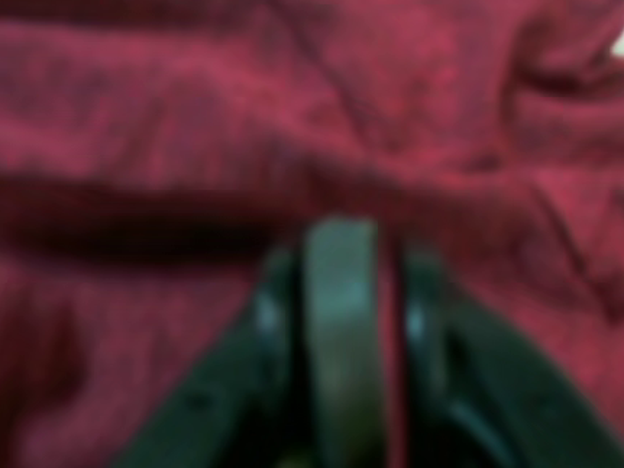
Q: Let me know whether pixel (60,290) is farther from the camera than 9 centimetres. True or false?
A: true
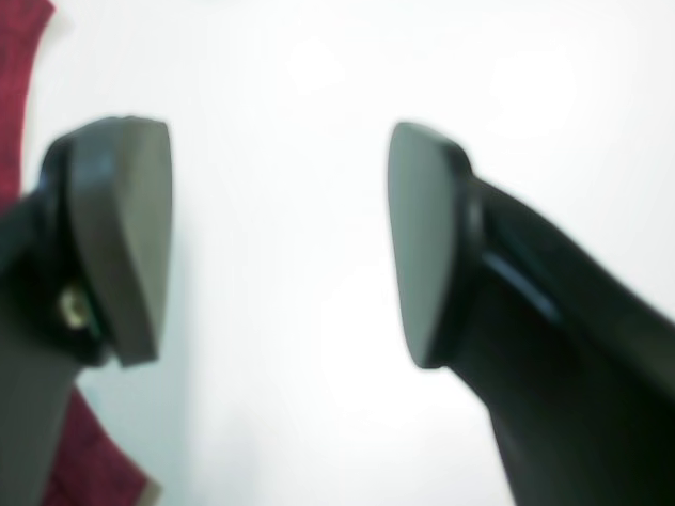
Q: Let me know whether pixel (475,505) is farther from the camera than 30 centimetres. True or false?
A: false
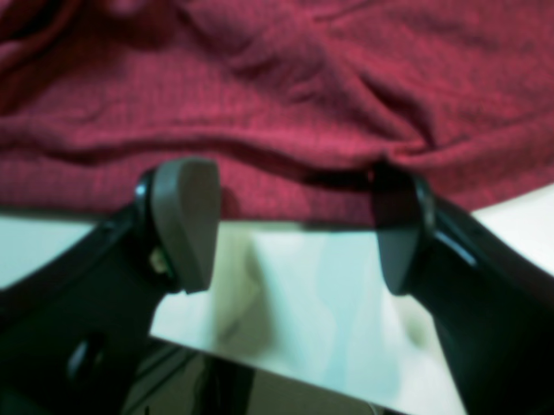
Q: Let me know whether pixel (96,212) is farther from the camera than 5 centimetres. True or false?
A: true
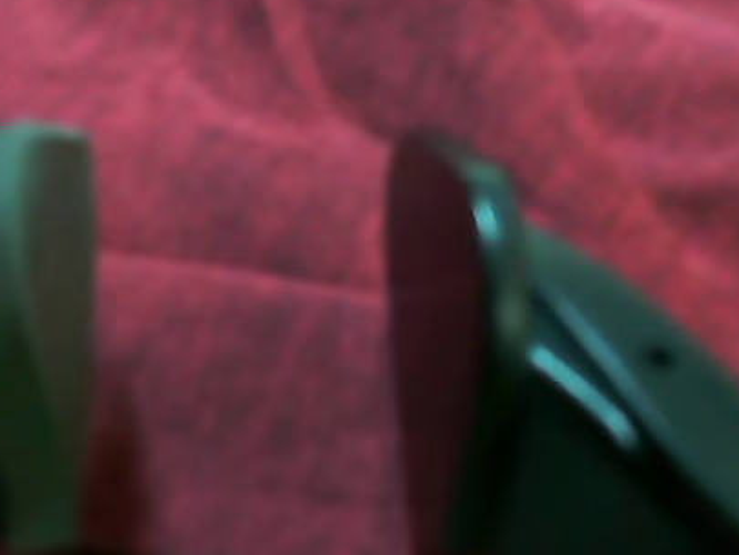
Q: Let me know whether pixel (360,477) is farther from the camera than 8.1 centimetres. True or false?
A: true
